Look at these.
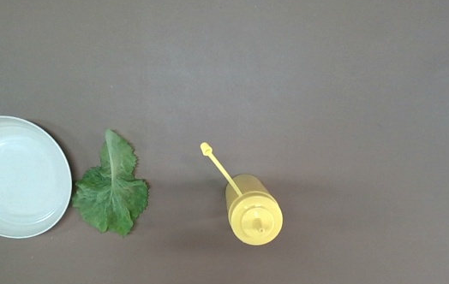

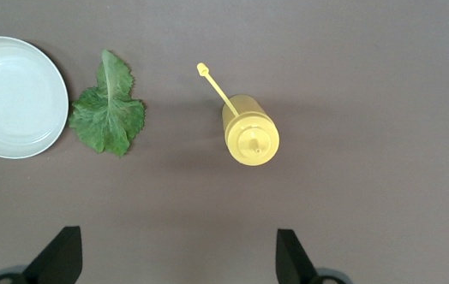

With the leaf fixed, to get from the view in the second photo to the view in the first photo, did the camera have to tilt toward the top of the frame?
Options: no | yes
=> yes
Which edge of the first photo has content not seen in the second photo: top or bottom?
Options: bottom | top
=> top
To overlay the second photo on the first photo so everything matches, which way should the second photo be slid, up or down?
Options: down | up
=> down
